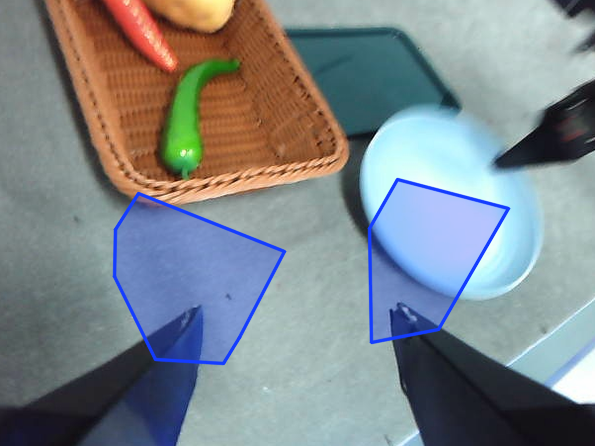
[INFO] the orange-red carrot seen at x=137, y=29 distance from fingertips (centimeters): 34.8
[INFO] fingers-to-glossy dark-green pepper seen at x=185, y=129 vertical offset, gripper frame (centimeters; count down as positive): -2.3
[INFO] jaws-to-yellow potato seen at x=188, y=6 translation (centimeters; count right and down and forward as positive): (-10.1, -11.8, 34.4)
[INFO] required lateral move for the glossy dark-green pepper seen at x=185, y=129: left
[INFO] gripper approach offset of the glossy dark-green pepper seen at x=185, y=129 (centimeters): 23.6
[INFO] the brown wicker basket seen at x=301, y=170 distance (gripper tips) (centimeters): 22.4
